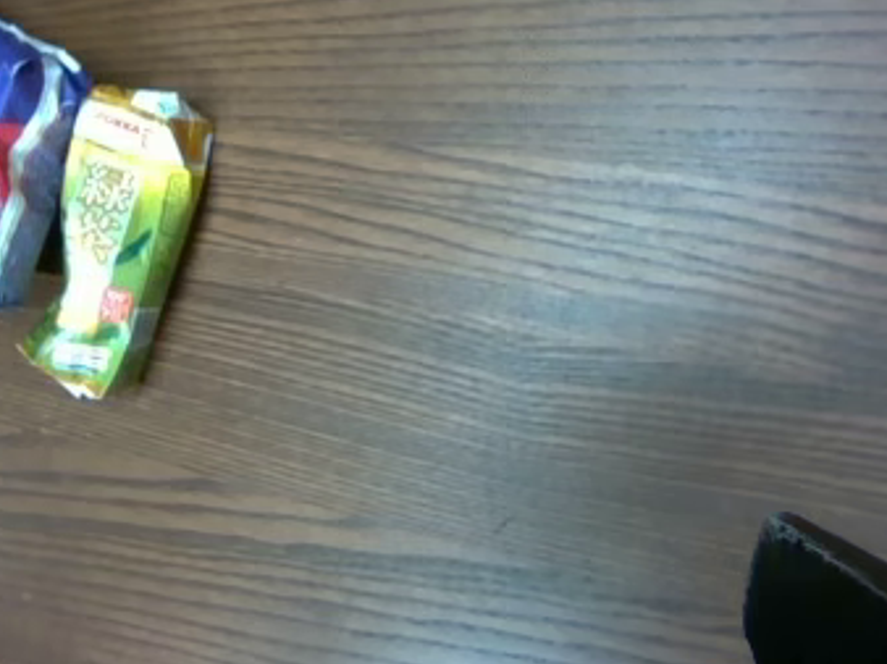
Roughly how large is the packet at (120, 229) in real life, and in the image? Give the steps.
Actual span ≈ 13.8 cm
Edges: (79, 396), (154, 93)
Apparent span = √((154 − 79)² + (396 − 93)²) = 312 px
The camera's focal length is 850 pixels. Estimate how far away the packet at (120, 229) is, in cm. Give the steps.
Distance = focal length × actual span / apparent span = 850 × 13.8 / 312 = 37.6 cm
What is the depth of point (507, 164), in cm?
35.5
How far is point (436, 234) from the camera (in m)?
0.36
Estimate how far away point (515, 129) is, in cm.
35.5
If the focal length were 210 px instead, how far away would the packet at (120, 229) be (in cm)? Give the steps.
Distance = focal length × actual span / apparent span = 210 × 13.8 / 312 = 9.3 cm
